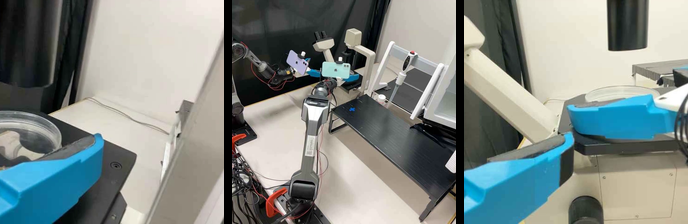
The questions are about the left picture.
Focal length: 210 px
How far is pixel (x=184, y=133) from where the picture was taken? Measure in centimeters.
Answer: Somewhere near 13.2 cm.
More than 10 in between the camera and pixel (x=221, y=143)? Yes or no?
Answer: no
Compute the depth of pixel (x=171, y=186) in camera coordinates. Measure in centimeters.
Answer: That's 14.5 cm.
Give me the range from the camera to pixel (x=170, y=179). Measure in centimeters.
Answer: It's roughly 14.3 cm from the lens.
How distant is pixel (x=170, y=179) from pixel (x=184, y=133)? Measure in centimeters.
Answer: Somewhere around 3.4 cm.
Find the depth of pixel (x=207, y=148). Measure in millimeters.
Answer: 125 mm, roughly.
